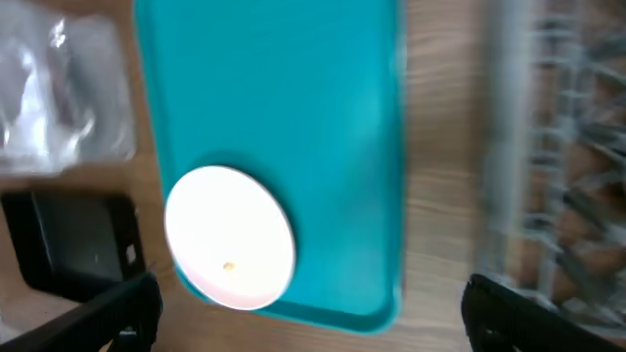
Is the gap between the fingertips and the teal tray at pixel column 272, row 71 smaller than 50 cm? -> Yes
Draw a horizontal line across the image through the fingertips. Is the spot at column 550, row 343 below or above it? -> Below
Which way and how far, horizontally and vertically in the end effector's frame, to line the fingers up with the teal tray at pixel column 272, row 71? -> 4.2 cm left, then 3.1 cm up
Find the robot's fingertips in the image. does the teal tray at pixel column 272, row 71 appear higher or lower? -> Higher
